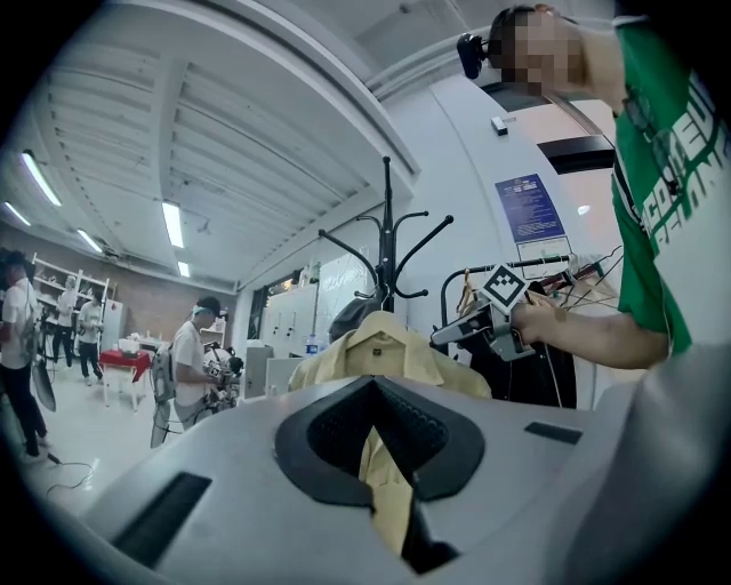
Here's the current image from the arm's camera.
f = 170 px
What's the camera depth reading for the spot at (257, 394), in centimeters?

109.2 centimetres.

distance from the spot at (361, 335) to the spot at (278, 344), in centimeters?

119.7 centimetres.

How far back from the lens is the spot at (431, 310), in centimeters?

100.9 centimetres.

The spot at (278, 344) is how far from the camera, in centimeters?

128.0 centimetres.

Given 200 centimetres, is the spot at (238, 330) nearer the camera than that? Answer yes or no.

No.

camera to the spot at (315, 238) distance pls
Give it in centimeters.

208.1 centimetres.

how far apart the spot at (315, 238) and the spot at (431, 310)
Give it in centimeters.

169.3 centimetres.

Estimate the camera's range to the spot at (394, 358). Give it in centimeters.

35.8 centimetres.

